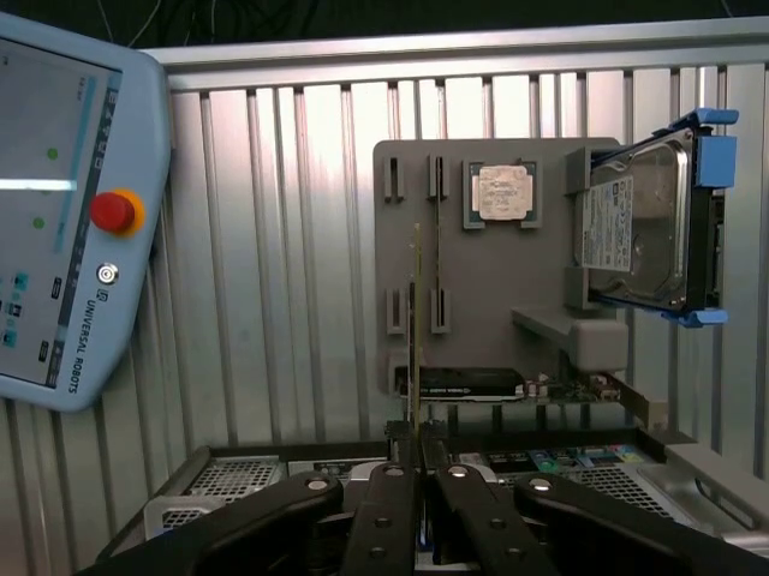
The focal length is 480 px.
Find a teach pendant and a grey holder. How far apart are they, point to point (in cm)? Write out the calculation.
Teach pendant: at (60, 203), depth ≈ 37.2 cm
Grey holder: at (480, 324), depth ≈ 40.7 cm
Offset in the image plane ≈ 35.3 cm
Depth offset = 40.7 − 37.2 = 3.5 cm
Distance = √(offset in the image plane² + depth offset²) = √(35.3² + 3.5²) = 35.5 cm
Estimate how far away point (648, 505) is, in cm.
31.3
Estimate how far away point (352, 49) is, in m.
0.394
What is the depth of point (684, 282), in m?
0.260
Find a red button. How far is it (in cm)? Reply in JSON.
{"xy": [114, 213], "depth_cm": 34.9}
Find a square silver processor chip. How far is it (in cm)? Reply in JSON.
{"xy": [502, 192], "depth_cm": 38.4}
